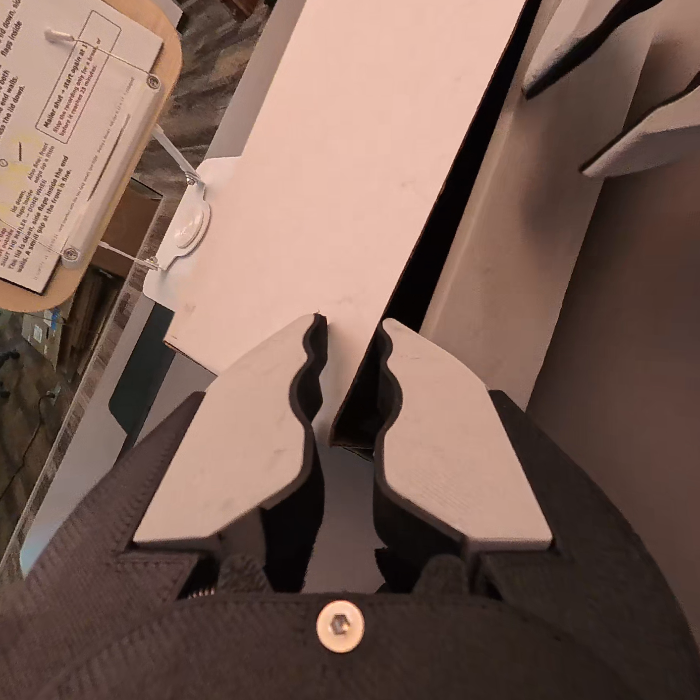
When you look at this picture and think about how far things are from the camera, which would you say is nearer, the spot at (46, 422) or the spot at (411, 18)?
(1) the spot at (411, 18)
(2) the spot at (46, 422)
(1)
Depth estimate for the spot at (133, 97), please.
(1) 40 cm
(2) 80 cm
(1)
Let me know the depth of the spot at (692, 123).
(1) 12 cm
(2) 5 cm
(1)
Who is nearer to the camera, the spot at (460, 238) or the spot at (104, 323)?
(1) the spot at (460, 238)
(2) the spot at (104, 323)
(1)
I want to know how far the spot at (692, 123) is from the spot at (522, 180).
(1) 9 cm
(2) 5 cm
(2)
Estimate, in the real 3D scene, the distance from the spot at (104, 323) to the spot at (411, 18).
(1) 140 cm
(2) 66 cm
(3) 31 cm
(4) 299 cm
(4)
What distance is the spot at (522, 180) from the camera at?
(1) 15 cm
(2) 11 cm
(1)
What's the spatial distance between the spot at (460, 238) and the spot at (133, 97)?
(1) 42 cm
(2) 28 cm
(1)
